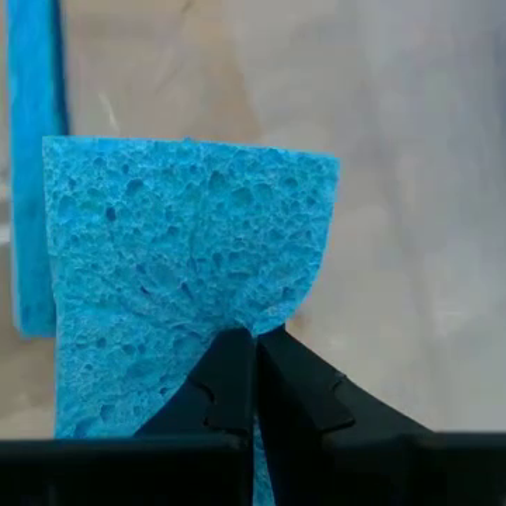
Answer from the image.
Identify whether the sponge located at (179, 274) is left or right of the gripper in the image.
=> Left, I think.
